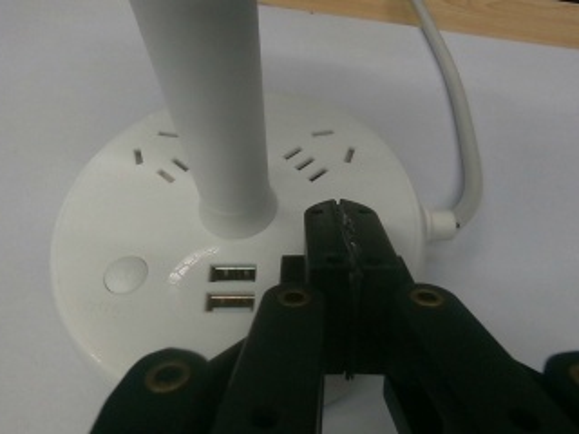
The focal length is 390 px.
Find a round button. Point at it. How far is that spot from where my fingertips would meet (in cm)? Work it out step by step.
Where the fingertips would meet: pixel (329, 239), depth ≈ 11.2 cm
Round button: pixel (125, 273), depth ≈ 11.3 cm
Ahead = object depth - fingertip depth = 11.3 - 11.2 = 0.1 cm
Right of the fingertips ≈ -5.8 cm
Down from the fingertips ≈ 1.0 cm
Distance = √(ahead² + right² + down²) = √(0.1² + (-5.8)² + 1.0²) = 5.9 cm
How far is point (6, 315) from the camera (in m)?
0.14
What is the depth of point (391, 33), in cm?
23.3
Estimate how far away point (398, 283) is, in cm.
7.8
